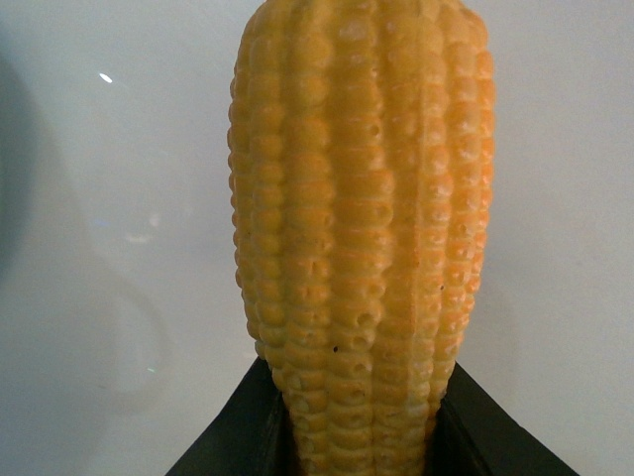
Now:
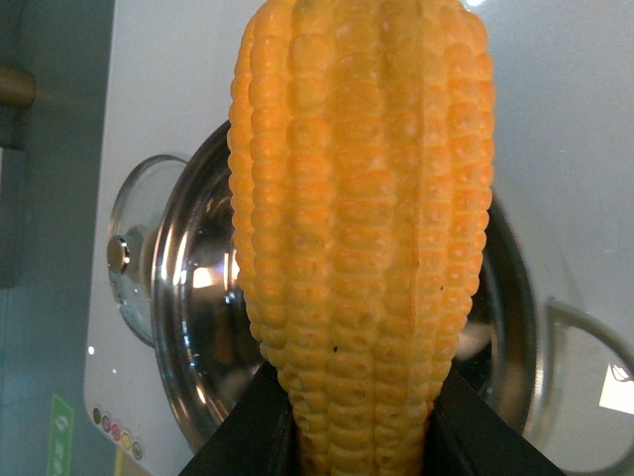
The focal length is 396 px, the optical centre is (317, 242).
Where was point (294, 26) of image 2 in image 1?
moved
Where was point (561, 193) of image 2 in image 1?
[51, 44]
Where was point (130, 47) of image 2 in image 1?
out of view
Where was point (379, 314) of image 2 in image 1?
moved
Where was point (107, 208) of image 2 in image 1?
out of view
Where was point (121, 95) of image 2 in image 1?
out of view
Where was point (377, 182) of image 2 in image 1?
moved
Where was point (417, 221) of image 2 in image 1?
moved
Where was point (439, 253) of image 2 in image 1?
moved
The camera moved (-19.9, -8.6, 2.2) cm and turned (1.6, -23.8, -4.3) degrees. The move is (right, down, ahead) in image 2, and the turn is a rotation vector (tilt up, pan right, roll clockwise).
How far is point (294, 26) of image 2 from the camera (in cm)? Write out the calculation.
Match in image 1: it moved, so can't triangulate
Depth by eye: about 6.4 cm
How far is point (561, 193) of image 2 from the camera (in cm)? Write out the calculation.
Match in image 1: (51, 44)
Lens distortion: small
Corrected for the turn = (51, 44) rotated by (-1.6, 23.8, 4.3) degrees = (260, 76)
Disparity in x = 260 - 561 = -301 px
Pixels from centre = 260 - 317 = -57 px
Depth = (focal length * move right - pixels from centre * move ahead) / disparity = (396 * (-19.9) - (-57) * 2.2) / (-301) = (-7880.4 - (-125.4)) / (-301) = -7755 / (-301) = 25.8 cm
